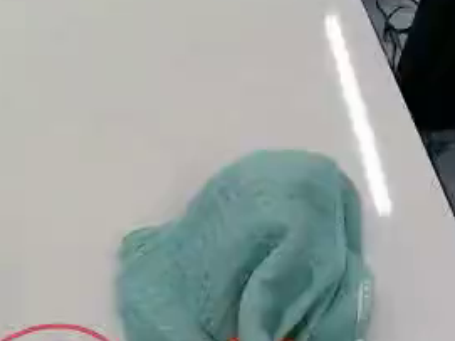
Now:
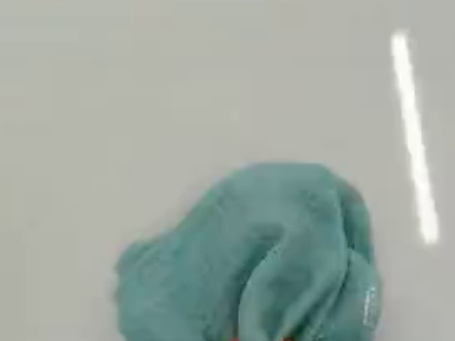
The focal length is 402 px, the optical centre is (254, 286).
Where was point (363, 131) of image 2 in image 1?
[186, 91]
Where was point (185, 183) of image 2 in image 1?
[6, 160]
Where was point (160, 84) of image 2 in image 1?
out of view
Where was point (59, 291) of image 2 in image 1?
out of view
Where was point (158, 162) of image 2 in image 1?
out of view
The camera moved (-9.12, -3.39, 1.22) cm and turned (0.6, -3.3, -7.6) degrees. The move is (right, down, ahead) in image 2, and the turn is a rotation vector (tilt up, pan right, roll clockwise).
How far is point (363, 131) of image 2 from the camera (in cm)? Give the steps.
Same point in image 1: (186, 91)
Lens distortion: small
Without the rotation = (186, 91) rotated by (-0.6, 3.3, 7.6) degrees = (236, 92)
Parallax in x = 236 - 363 = -127 px
Pixels from centre = 236 - 254 = -18 px
Depth = (focal length * move right - pixels from centre * move ahead) / parallax = (402 * (-9.12) - (-18) * 1.22) / (-127) = (-3666.24 - (-21.96)) / (-127) = -3644.28 / (-127) = 28.7 cm
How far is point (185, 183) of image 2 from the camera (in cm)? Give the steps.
Same point in image 1: (6, 160)
Lens distortion: small
Without the rotation = (6, 160) rotated by (-0.6, 3.3, 7.6) degrees = (55, 139)
Parallax in x = 55 - 185 = -130 px
Pixels from centre = 55 - 254 = -199 px
Depth = (focal length * move right - pixels from centre * move ahead) / parallax = (402 * (-9.12) - (-199) * 1.22) / (-130) = (-3666.24 - (-242.78)) / (-130) = -3423.46 / (-130) = 26.3 cm
